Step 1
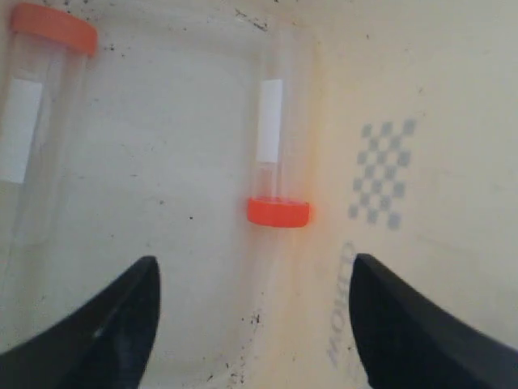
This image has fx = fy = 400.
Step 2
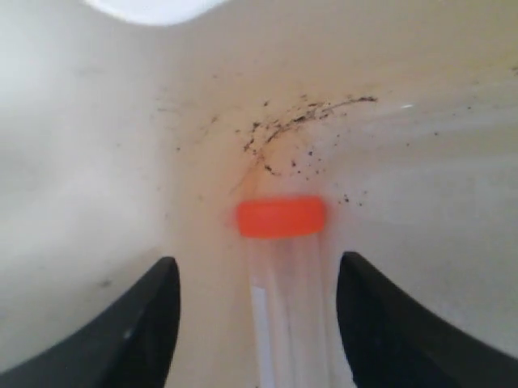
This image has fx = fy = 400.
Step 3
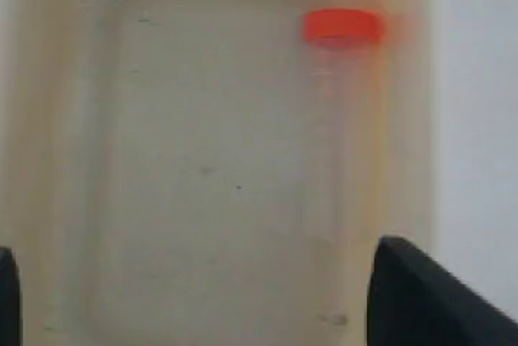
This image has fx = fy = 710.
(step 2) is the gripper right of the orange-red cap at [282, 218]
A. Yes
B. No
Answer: B.
